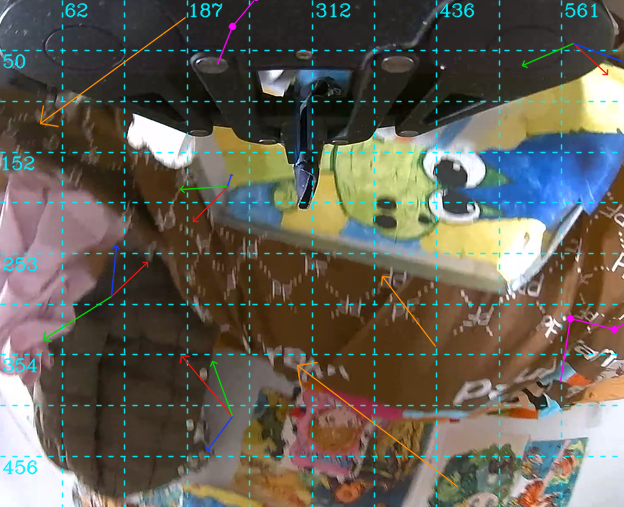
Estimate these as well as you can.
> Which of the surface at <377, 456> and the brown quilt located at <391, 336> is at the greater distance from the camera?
The surface at <377, 456>, I'd say.
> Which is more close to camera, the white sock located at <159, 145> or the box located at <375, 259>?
The white sock is nearer the lens.
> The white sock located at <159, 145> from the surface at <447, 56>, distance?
That's roughly 18.5 cm.
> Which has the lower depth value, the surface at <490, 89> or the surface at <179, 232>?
The surface at <490, 89> is nearer.
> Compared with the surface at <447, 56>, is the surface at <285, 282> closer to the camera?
no
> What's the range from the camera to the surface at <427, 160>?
23.8 cm.
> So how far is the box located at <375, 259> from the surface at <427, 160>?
About 12.1 cm.
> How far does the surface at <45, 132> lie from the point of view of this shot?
It's about 26.8 cm away.
